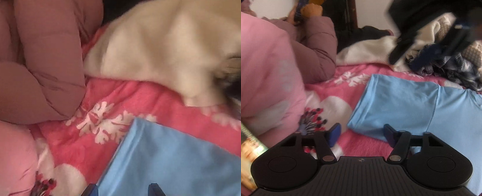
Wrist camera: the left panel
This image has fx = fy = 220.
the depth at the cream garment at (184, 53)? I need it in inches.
Approximately 11.2 in.
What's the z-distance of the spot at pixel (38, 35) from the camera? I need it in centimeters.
It's about 31.8 cm away.
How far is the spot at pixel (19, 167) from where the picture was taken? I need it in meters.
Around 0.253 m.
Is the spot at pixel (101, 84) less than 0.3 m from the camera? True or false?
False
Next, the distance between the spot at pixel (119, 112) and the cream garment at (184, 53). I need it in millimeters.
roughly 129 mm
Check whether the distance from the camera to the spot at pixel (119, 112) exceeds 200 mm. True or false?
True
